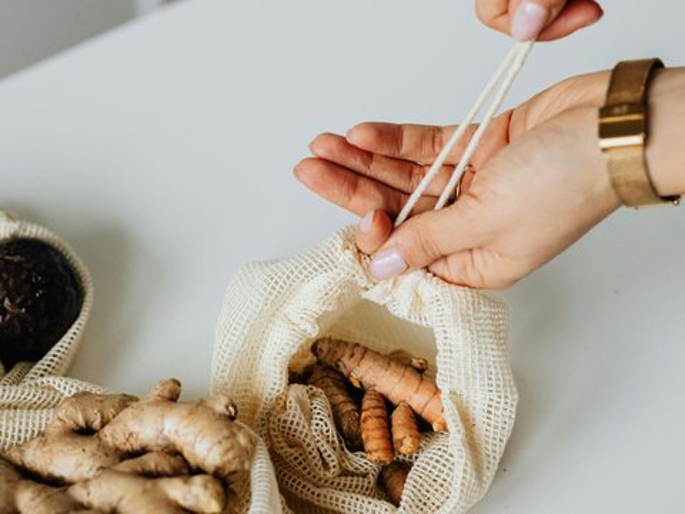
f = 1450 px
**Question:** Which object lies further away from the lens, pixel (139, 239) or the gold wristwatch?
**Answer:** Pixel (139, 239) is deeper.

**Question:** Give an estimate of the distance between the gold wristwatch at (630, 133) and pixel (139, 239). Give it in cm. Roughly is fine.
**Answer:** Around 28 centimetres, point to point.

**Question:** dist pixel (39, 114) to pixel (435, 4) (cm)? Roughly is fine.
**Answer:** Around 24 centimetres, point to point.

**Question:** What is the distance between the camera and pixel (538, 290) (cm)? Roughly is fine.
**Answer:** 72 centimetres or so.

**Question:** what is distance of pixel (435, 4) to the camera
Give it in cm. Roughly is fine.
**Answer:** 84 centimetres from the camera.

**Question:** How far is pixel (39, 114) from where the picture was taken (cm)? Roughly is fine.
**Answer:** That's 83 centimetres.

